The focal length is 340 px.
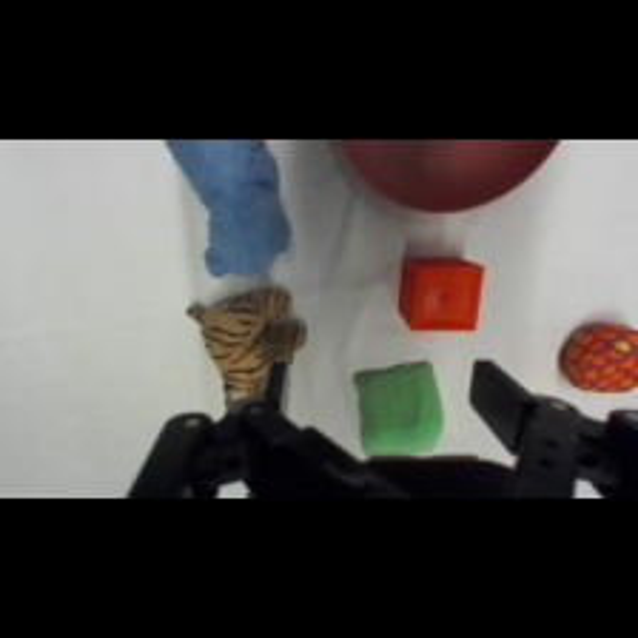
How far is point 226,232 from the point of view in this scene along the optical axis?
0.870ft

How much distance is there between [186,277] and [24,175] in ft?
0.54

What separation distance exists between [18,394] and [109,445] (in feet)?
0.37

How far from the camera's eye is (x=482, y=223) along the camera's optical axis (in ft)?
1.06

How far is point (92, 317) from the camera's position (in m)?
0.35

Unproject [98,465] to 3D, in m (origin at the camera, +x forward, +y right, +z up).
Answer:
(0.413, -0.266, -0.171)

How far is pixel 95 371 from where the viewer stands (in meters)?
0.37

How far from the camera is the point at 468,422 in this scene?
0.39 metres

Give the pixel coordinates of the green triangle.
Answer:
(397, 408)

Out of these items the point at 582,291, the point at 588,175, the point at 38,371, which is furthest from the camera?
the point at 38,371

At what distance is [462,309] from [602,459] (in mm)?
201

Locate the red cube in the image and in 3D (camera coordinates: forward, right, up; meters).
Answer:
(440,291), at (0.290, 0.101, 0.026)

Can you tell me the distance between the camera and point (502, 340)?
0.36m

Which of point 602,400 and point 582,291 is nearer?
point 582,291

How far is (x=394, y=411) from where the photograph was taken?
0.34 m

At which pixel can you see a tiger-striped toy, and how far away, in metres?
(249,340), 0.297 metres

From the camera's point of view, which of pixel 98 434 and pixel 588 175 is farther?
pixel 98 434

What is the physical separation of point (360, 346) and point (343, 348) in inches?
0.71

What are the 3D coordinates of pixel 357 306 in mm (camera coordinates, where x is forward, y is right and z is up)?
(346, 37, 17)

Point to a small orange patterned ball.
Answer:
[602,357]

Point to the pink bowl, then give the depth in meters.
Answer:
(445, 169), 0.301 meters

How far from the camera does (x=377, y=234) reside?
325 millimetres
